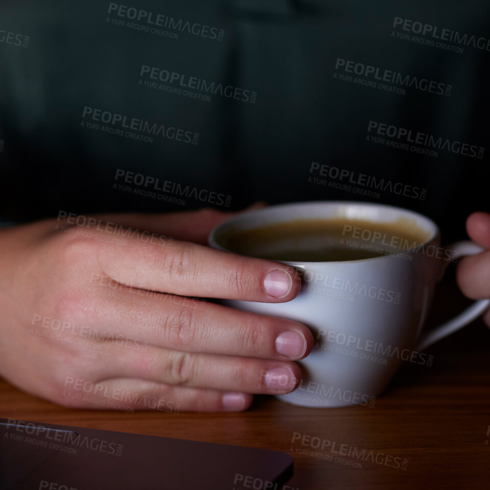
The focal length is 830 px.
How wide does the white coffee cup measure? ~8.3cm
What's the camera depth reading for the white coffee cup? ~31.3cm
